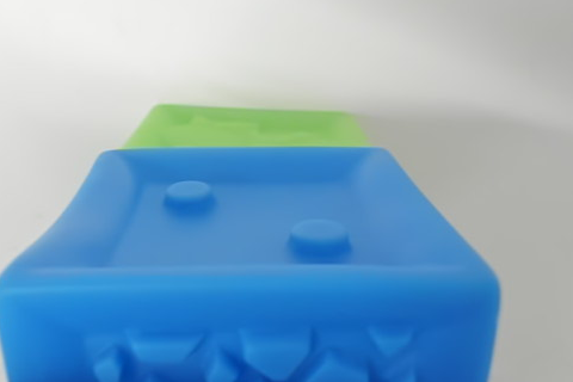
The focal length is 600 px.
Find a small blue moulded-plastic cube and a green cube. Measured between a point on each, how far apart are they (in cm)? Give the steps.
Small blue moulded-plastic cube: pixel (217, 296), depth ≈ 6.8 cm
Green cube: pixel (170, 124), depth ≈ 14.2 cm
Difference across the image ≈ 2.9 cm
Depth difference = 14.2 - 6.8 = 7.4 cm
Straight-line distance = √(difference across the image² + depth difference²) = √(2.9² + 7.4²) = 7.9 cm
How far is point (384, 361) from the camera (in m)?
0.07
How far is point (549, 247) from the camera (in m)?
0.17
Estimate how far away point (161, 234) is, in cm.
8.2
